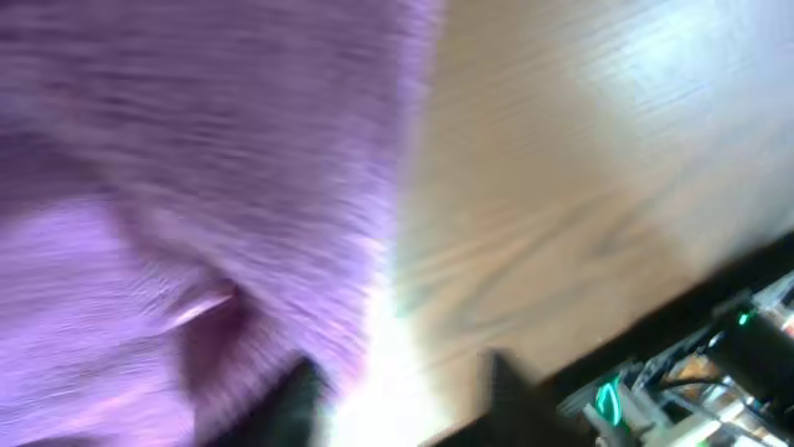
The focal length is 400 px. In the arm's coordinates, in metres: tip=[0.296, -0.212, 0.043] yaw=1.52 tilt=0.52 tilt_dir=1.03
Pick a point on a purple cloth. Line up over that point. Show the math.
Purple cloth: pixel (205, 116)
Going straight down, the gripper lands at: (325, 234)
Offset right in the image ≈ -0.024 m
Offset up in the image ≈ 0.046 m
Image right, in the arm's axes = (cos(yaw), sin(yaw)) = (cos(1.52), sin(1.52)) = (0.051, 0.999)
Image up, in the arm's axes = (-sin(yaw), cos(yaw)) = (-0.999, 0.051)
Move = offset right × image right + offset up × image up = -0.024 × (0.051, 0.999) + 0.046 × (-0.999, 0.051) = (-0.047, -0.022) m
Goal = tip + move = (0.296, -0.212) + (-0.047, -0.022) = (0.249, -0.234) m
Length of the move = √((-0.047)² + (-0.022)²) = 0.052 m
Lined up to begin with (within 0.02 m)? 0.052 ≥ 0.02, so no
